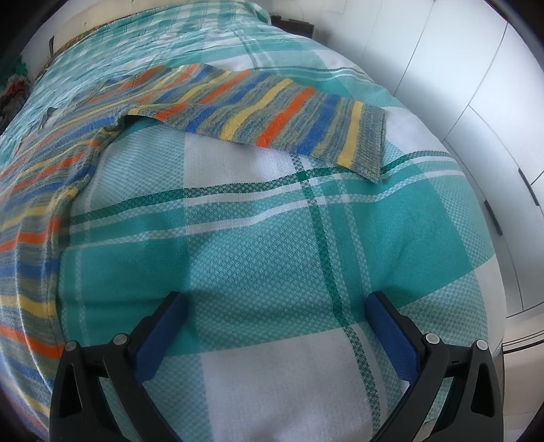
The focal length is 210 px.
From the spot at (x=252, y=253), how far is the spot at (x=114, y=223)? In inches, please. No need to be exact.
roughly 3 inches
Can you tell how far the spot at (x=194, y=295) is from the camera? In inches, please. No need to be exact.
roughly 4 inches
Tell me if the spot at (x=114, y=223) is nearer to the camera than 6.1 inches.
yes
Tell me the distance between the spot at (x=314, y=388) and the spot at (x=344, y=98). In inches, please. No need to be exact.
roughly 9 inches
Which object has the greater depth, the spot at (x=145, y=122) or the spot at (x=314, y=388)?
the spot at (x=145, y=122)
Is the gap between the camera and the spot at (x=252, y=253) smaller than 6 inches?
yes
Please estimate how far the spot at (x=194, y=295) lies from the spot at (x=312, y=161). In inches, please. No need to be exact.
roughly 4 inches
